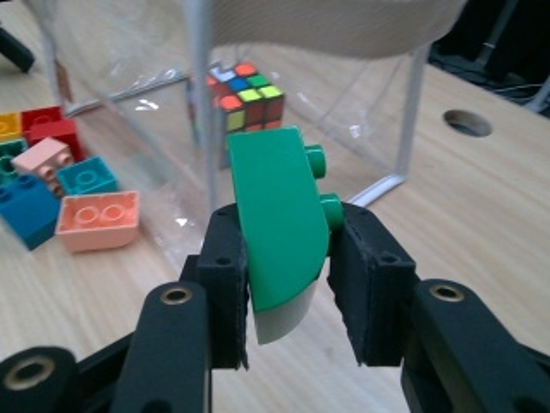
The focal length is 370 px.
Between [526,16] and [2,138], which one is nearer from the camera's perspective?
[2,138]

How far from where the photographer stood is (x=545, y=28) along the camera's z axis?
1.765 m

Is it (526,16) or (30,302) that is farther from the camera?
(526,16)

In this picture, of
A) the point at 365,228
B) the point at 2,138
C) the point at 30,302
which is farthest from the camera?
the point at 2,138

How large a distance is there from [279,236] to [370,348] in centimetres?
3.1

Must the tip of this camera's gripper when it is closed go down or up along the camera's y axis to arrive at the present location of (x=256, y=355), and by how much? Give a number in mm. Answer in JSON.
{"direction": "down", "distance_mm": 74}

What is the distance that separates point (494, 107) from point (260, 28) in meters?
0.391

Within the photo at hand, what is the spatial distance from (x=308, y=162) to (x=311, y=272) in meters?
0.035

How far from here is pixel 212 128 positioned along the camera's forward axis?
13.9 centimetres

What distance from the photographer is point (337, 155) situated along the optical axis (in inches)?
13.21

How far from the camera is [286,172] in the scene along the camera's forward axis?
0.098 m

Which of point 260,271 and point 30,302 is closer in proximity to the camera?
point 260,271

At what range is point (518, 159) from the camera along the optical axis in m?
0.361

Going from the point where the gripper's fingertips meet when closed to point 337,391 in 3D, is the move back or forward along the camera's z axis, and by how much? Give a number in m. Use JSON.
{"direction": "forward", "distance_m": 0.085}

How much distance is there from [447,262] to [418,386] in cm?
21.9

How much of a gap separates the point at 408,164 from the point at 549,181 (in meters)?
0.140

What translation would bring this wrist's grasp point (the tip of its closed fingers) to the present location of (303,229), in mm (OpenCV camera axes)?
(3, -3, -22)

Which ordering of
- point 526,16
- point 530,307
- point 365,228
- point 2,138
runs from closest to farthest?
point 365,228, point 530,307, point 2,138, point 526,16

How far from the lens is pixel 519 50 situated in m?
1.863

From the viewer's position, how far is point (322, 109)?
1.260ft

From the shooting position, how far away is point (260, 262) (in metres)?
0.086

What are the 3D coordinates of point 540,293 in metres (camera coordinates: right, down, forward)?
(0.177, 0.058, 0.256)

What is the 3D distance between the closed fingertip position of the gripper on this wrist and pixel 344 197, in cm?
19.5

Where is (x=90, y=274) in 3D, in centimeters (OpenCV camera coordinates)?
(-11.6, 4.3, 22.9)

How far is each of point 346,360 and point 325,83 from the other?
0.307 meters

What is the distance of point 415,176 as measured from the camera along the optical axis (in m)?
0.327

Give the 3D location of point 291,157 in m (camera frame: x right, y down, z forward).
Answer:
(0.004, -0.013, 0.102)
